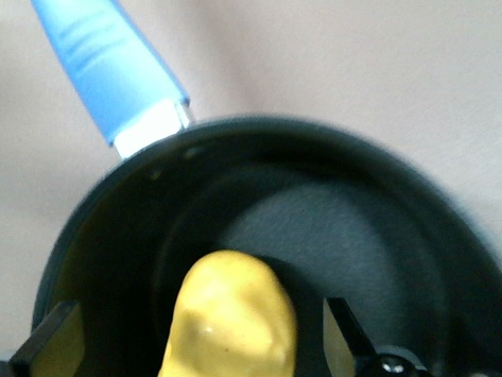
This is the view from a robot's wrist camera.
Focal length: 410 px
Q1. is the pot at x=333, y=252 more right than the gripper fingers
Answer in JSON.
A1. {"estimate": true}

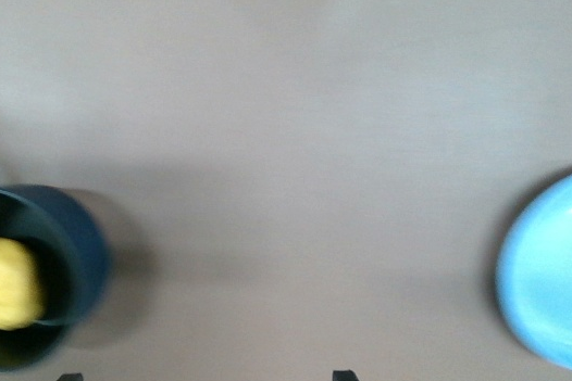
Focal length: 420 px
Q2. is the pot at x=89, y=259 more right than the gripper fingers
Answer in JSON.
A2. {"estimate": false}

